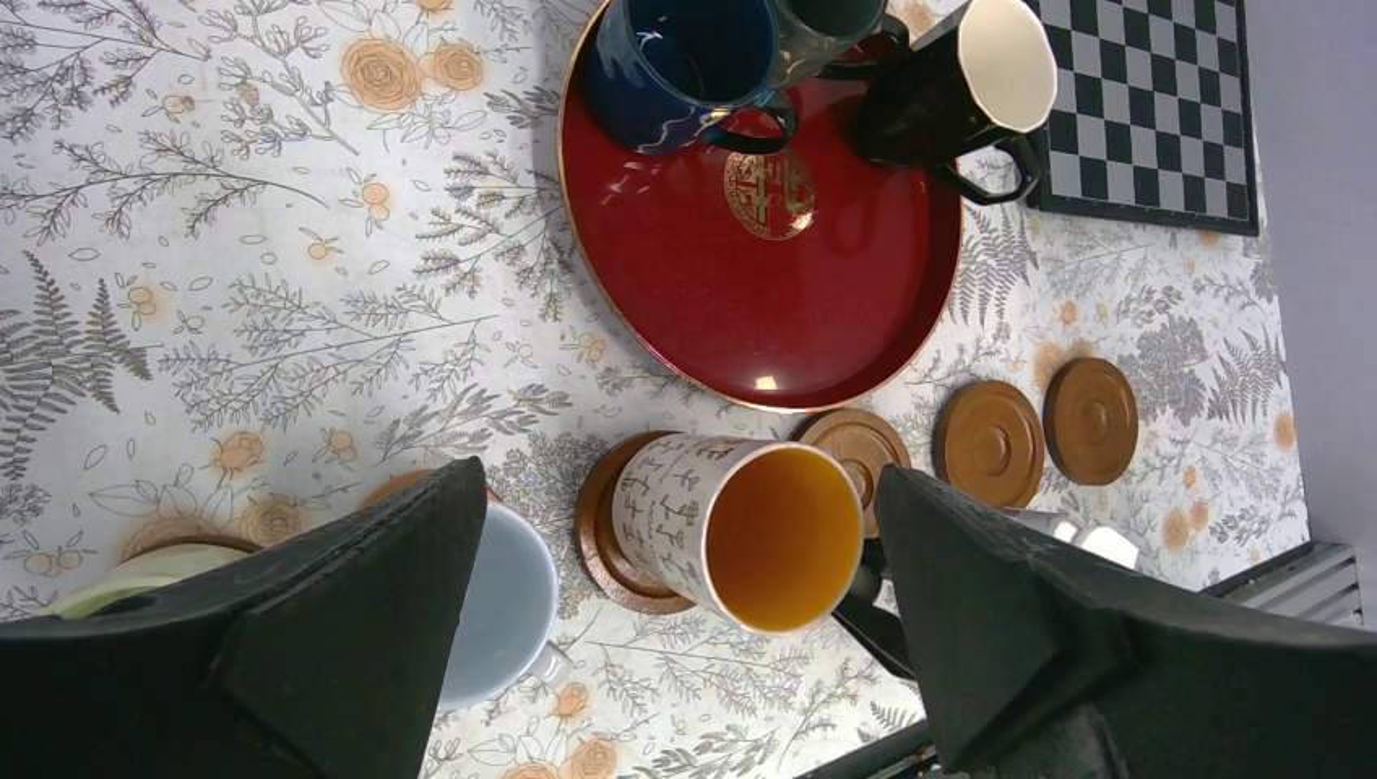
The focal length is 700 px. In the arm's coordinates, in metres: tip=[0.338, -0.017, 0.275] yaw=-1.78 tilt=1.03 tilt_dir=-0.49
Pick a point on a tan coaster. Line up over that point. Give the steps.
Tan coaster: at (634, 588)
Going straight down, the gripper lands at: (487, 471)
Gap right in the picture ≈ 0.085 m
Gap up in the picture ≈ -0.068 m
Picture right, in the arm's axes = (cos(yaw), sin(yaw)) = (cos(-1.78), sin(-1.78)) = (-0.208, -0.978)
Picture up, in the arm's axes = (-sin(yaw), cos(yaw)) = (0.978, -0.208)
Move = gap right × picture right + gap up × picture up = 0.085 × (-0.208, -0.978) + (-0.068) × (0.978, -0.208) = (-0.084, -0.069) m
Target = tip + move = (0.338, -0.017) + (-0.084, -0.069) = (0.254, -0.086) m
Distance to move = √((-0.084)² + (-0.069)²) = 0.109 m
Lined up before moving (within 0.02 m)? 0.109 ≥ 0.02, so no
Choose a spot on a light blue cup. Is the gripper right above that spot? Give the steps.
Light blue cup: at (504, 649)
Going straight down, the gripper lands at: (487, 471)
Gap right in the picture ≈ -0.005 m (measured in the arm's xy plane; from this camera angle, the point appears right of the landing spot)
Gap up in the picture ≈ -0.074 m
Picture right, in the arm's axes = (cos(yaw), sin(yaw)) = (cos(-1.78), sin(-1.78)) = (-0.208, -0.978)
Picture up, in the arm's axes = (-sin(yaw), cos(yaw)) = (0.978, -0.208)
Move = gap right × picture right + gap up × picture up = -0.005 × (-0.208, -0.978) + (-0.074) × (0.978, -0.208) = (-0.071, 0.020) m
Target = tip + move = (0.338, -0.017) + (-0.071, 0.020) = (0.267, 0.003) m
Distance to move = √((-0.071)² + 0.020²) = 0.074 m
Lined up (within 0.02 m)? 0.074 ≥ 0.02, so no
